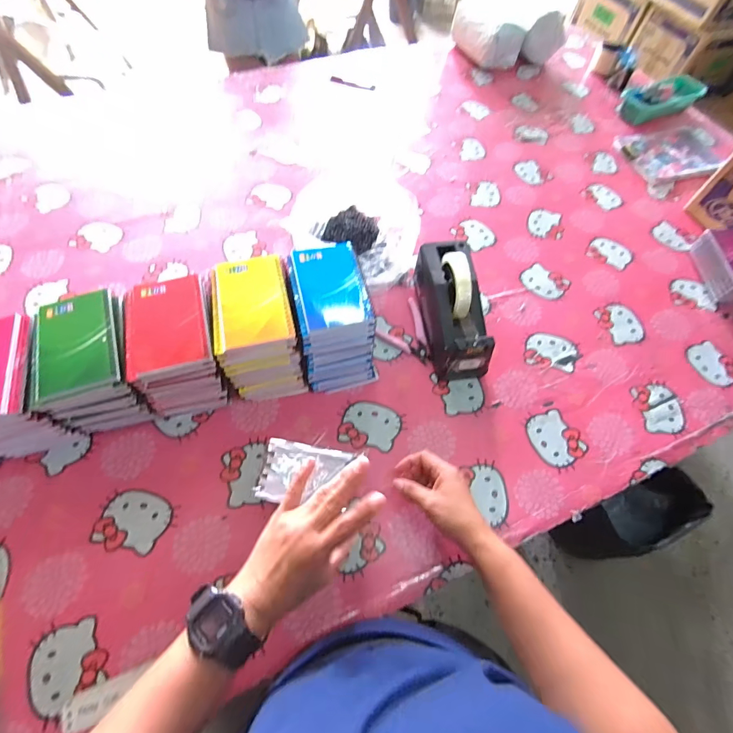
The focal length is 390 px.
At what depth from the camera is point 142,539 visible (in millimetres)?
490

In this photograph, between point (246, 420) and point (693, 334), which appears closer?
point (246, 420)

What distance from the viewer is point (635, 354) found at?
2.079 feet

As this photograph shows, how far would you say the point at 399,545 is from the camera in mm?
499

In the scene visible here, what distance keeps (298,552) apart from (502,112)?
107.3 centimetres

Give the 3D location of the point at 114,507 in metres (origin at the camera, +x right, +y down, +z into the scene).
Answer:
(-0.317, 0.177, 0.504)

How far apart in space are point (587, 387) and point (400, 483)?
13.65 inches

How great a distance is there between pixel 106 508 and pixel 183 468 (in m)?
0.097

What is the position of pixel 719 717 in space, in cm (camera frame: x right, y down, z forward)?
(97.3, 96.3, 109.8)

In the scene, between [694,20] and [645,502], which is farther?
[694,20]

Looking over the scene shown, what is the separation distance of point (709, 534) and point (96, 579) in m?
1.714

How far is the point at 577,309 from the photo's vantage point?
2.201ft

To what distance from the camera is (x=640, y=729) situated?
307 mm

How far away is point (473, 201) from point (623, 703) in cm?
76.8

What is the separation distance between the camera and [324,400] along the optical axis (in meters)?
0.581

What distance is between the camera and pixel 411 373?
0.604m

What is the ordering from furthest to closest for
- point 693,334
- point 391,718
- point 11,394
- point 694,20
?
1. point 694,20
2. point 693,334
3. point 11,394
4. point 391,718

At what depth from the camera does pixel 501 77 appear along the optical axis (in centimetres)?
103.2

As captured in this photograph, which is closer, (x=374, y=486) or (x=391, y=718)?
(x=391, y=718)

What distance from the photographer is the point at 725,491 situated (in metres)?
1.392

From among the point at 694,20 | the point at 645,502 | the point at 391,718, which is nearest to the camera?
the point at 391,718

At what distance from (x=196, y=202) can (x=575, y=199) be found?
30.57 inches

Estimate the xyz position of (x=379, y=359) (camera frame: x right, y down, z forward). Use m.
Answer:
(0.021, -0.012, 0.613)
